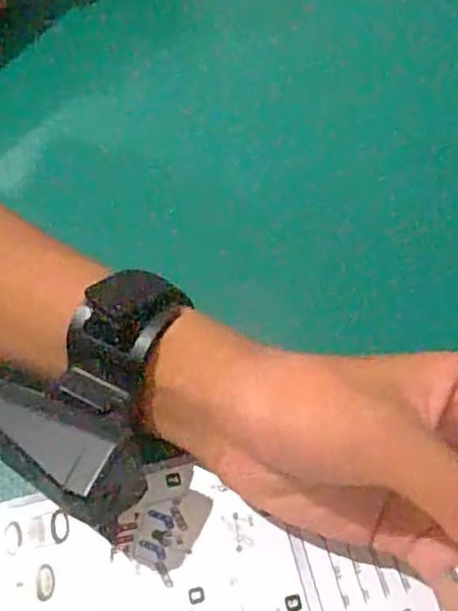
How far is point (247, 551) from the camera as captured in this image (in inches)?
10.11

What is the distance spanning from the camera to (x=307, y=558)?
25.5 cm

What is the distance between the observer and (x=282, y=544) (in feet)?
0.846

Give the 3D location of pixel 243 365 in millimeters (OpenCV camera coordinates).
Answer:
(5, 22, 237)

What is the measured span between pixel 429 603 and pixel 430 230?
470mm

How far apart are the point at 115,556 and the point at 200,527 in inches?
1.39

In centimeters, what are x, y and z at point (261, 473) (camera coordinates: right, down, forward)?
(1.2, 6.2, 24.1)

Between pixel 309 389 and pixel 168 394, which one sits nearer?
pixel 309 389

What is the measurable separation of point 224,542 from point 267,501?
0.029 meters

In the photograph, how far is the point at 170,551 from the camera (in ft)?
0.857

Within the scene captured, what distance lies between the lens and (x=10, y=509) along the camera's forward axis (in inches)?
10.82

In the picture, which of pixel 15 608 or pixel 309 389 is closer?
pixel 309 389

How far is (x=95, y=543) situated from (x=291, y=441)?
101 mm

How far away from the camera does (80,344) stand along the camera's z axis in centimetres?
26.0

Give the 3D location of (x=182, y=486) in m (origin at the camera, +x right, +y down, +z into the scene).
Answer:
(-0.020, 0.076, 0.276)

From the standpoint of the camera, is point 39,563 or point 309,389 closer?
point 309,389

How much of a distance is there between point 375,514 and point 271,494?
38 millimetres

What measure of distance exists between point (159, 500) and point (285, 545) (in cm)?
5.5

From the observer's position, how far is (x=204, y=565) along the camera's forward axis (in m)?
0.256

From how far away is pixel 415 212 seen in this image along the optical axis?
0.660 meters

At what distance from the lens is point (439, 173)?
0.641m
